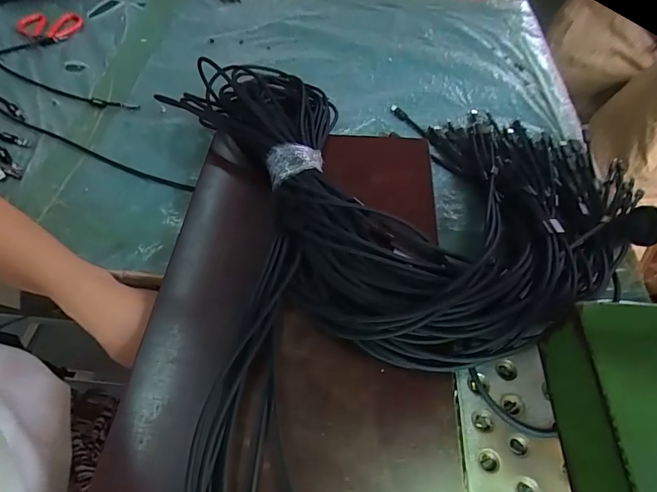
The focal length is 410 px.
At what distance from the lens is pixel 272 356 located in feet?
0.981

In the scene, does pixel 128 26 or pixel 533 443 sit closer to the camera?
pixel 533 443

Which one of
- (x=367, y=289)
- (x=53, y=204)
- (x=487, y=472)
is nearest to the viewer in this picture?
(x=487, y=472)

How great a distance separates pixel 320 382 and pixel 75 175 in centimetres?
36.0

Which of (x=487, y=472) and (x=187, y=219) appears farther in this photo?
(x=187, y=219)

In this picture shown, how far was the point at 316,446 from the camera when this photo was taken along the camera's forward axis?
26.9 centimetres

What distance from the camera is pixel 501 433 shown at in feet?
0.894

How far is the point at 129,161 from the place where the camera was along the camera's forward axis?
0.466 metres

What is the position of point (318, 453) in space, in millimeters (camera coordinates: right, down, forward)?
(-7, 133, 266)

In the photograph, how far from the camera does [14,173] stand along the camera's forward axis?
452 mm

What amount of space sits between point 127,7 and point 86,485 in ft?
2.191

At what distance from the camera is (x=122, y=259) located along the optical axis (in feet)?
1.285

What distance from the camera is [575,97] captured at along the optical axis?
46.55 inches

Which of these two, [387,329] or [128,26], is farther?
[128,26]

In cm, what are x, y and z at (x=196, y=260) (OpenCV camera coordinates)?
(-11.9, 1.3, 37.2)

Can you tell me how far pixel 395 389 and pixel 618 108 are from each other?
110.9 centimetres

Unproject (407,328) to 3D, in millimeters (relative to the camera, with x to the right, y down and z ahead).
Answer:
(55, 57, 287)

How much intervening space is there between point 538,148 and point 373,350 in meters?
0.315

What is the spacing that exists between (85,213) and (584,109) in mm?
1296

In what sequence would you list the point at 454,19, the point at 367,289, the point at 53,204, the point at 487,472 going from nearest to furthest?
the point at 487,472 < the point at 367,289 < the point at 53,204 < the point at 454,19

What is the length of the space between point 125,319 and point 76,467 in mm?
146

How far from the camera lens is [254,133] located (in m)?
0.390

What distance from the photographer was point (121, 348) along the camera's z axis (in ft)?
1.111
